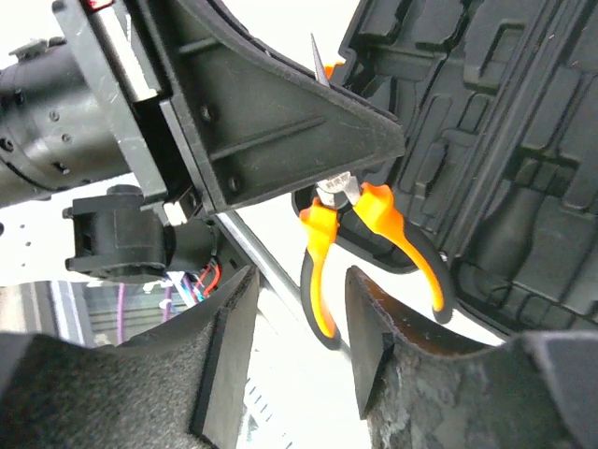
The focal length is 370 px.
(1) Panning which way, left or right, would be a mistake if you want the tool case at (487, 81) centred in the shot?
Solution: left
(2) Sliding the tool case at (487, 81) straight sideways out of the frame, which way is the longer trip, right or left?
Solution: left
